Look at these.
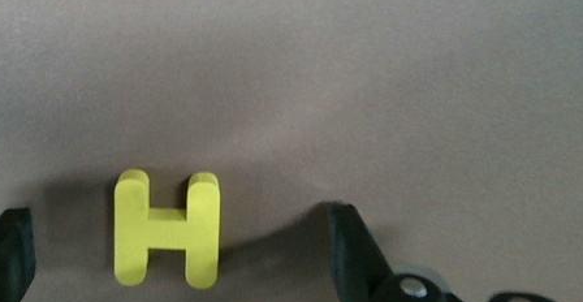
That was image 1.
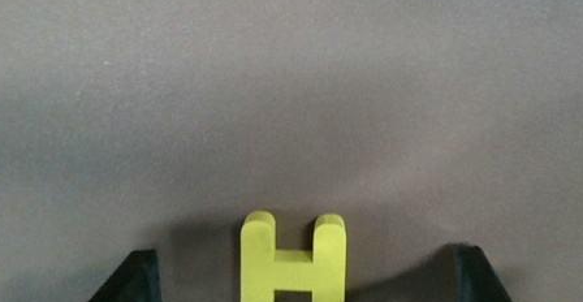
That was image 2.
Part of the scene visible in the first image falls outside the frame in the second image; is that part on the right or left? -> Right
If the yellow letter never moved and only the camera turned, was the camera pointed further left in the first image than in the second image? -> No
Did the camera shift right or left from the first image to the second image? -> Left
